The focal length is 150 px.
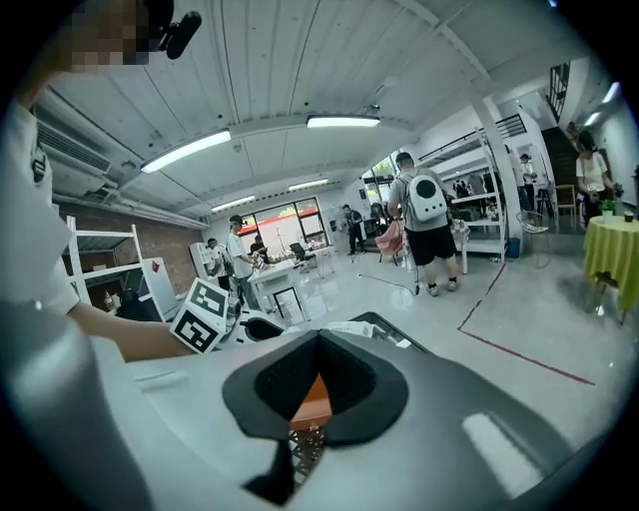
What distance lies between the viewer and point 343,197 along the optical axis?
15.385ft

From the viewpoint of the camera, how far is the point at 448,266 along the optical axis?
4.720ft

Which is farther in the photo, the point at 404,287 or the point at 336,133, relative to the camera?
the point at 336,133

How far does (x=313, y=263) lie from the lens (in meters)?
4.94

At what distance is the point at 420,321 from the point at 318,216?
13.250 ft

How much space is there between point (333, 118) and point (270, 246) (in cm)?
379.4

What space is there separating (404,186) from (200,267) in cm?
483.9

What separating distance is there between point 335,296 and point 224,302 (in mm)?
2353

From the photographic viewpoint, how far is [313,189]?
453.7 centimetres

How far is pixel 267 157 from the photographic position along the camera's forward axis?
8.563ft

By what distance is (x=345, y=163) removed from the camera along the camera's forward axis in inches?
149.68

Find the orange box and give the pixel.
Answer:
[314,396]

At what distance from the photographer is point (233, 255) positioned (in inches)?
77.38

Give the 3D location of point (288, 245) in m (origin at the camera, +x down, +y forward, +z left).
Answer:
(-0.318, 4.633, 0.991)

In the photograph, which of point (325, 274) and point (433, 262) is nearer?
point (433, 262)

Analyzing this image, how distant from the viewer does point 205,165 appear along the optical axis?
204.1 cm

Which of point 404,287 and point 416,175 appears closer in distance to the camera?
point 416,175

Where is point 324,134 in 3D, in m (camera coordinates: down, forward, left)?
(-2.261, 2.366, -0.098)
